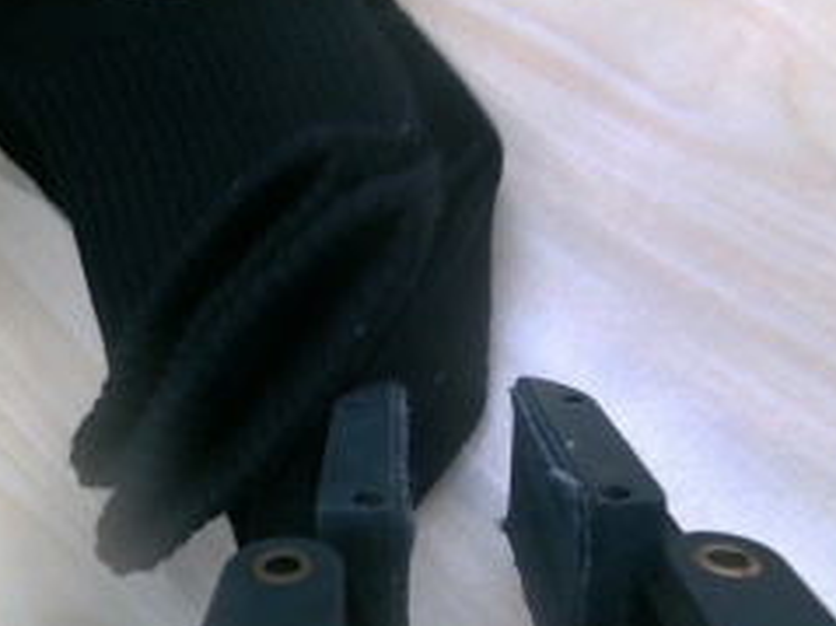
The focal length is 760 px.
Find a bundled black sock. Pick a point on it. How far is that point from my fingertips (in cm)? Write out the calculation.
Where the fingertips would meet: at (450, 442), depth ≈ 11.2 cm
Bundled black sock: at (204, 110), depth ≈ 14.5 cm
Forward = object depth - fingertip depth = 14.5 - 11.2 = 3.3 cm
Right of the fingertips ≈ -4.4 cm
Down from the fingertips ≈ -6.2 cm
Distance = sqrt(forward^2 + right^2 + down^2) = sqrt(3.3^2 + (-4.4)^2 + (-6.2)^2) = 8.3 cm
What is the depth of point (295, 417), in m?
0.101
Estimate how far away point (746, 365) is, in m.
0.136
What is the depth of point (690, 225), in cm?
14.8
